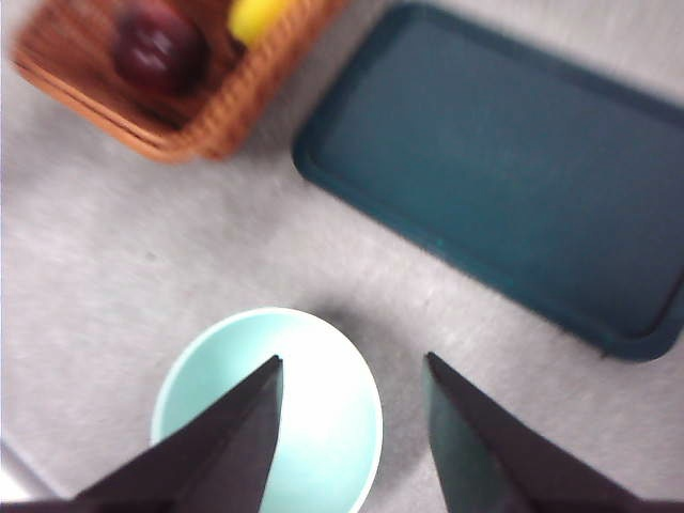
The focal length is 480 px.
Suppose two grippers wait at opposite side edges of the image. Which one, left or right, has the shorter reach to the plum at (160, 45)? -> left
Suppose the robot wants the plum to leave its view as fast as possible. Should it rotate the camera right or left? -> right
